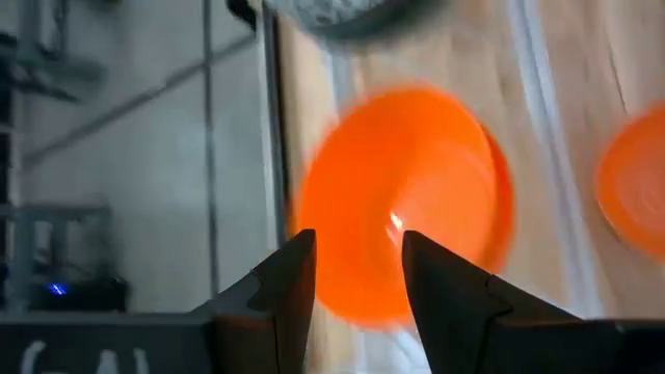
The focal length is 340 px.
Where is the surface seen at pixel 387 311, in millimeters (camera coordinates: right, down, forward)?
(26, 60, 166)

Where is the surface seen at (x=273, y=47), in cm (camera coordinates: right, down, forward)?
(-9.3, -21.5, 50.5)

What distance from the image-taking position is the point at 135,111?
2513mm

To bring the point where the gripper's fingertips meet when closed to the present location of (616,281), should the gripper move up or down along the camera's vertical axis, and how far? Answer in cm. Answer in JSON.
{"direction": "down", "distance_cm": 5.5}

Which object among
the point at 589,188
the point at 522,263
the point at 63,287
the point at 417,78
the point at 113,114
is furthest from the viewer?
the point at 113,114

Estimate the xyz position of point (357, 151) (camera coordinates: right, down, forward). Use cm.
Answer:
(1.4, -2.5, 21.5)

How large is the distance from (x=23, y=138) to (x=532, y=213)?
4.915m

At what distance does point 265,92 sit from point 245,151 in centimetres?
137.1

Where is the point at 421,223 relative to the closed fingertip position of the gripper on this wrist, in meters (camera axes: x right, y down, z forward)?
(0.042, 0.001, 0.093)

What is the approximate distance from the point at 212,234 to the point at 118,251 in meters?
1.108

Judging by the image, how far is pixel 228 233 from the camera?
1841 mm

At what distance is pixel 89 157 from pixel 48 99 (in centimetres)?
130.7

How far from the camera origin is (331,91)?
448 millimetres

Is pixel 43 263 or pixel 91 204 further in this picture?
pixel 91 204

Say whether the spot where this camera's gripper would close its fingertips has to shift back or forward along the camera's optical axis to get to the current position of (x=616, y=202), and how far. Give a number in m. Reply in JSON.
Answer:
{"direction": "forward", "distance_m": 0.135}

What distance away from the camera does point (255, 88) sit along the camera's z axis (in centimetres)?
180.7

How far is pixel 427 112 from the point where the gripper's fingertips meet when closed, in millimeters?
108

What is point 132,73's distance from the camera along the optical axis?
259.0 centimetres

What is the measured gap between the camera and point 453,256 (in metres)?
0.086

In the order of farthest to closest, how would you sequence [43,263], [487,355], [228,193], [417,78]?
[43,263], [228,193], [417,78], [487,355]

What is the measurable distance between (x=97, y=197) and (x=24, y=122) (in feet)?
6.137

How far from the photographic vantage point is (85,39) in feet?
9.739

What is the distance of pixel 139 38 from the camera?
2.570m

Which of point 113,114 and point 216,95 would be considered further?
point 113,114

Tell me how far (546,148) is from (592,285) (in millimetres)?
124

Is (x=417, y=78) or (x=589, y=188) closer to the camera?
(x=589, y=188)

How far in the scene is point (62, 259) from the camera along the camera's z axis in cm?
252.0
